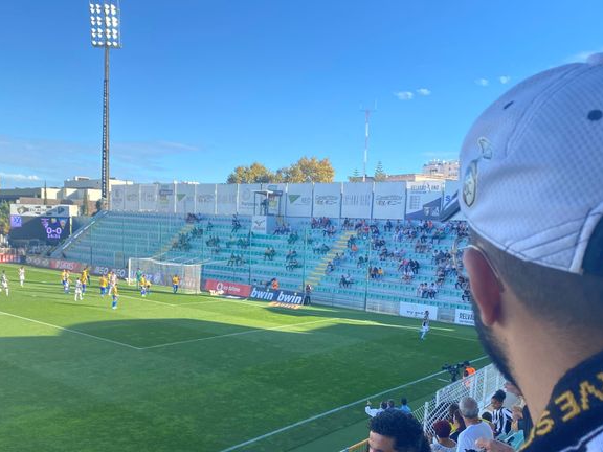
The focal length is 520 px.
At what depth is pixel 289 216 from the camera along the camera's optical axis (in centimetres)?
4615

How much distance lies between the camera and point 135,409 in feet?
46.0

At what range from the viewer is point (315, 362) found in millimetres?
19675

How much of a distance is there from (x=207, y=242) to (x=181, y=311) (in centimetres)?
1924

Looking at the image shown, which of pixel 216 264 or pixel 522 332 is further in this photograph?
pixel 216 264

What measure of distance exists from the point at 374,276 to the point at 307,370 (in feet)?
62.6

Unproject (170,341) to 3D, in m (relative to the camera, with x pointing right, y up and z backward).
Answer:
(-5.59, -4.92, -21.87)

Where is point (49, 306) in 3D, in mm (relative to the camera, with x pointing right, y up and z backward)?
(-14309, -4555, -29207)

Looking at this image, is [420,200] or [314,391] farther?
[420,200]

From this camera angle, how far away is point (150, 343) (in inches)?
841

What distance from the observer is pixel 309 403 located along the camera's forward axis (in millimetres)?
15188

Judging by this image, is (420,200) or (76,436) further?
(420,200)

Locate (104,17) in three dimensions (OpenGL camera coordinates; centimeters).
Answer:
(-2220, 2348, -5787)

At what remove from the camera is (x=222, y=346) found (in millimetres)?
21354

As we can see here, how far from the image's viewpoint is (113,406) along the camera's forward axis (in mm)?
14224

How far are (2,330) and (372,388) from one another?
653 inches

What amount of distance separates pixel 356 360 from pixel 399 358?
75.2 inches

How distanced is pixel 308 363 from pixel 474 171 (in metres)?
18.7

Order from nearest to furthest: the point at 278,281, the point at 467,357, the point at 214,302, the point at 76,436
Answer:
the point at 76,436, the point at 467,357, the point at 214,302, the point at 278,281

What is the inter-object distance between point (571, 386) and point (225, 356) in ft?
64.1

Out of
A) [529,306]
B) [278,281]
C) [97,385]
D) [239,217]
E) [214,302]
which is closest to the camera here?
[529,306]

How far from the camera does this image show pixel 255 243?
149 feet

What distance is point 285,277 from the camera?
40305 mm
